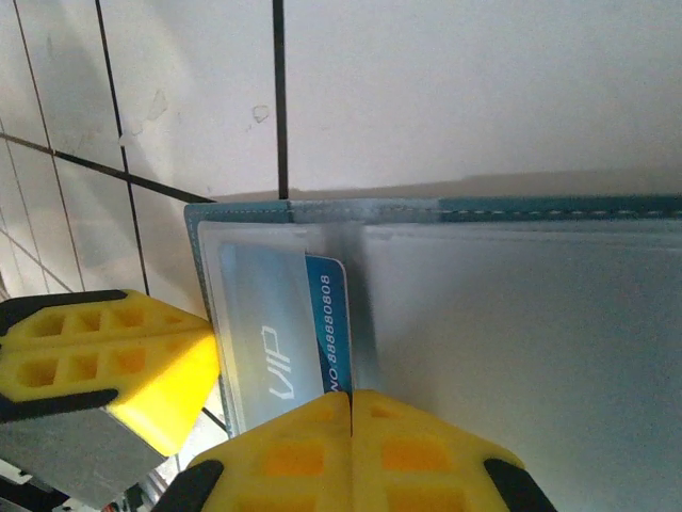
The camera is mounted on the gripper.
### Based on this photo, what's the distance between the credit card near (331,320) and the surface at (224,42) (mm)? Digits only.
78

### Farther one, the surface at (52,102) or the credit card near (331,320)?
surface at (52,102)

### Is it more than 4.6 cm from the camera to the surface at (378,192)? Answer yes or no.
Yes

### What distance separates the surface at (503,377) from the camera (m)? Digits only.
0.082

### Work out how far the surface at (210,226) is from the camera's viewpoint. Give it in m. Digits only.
0.129

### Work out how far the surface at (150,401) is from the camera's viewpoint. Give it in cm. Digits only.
12.3

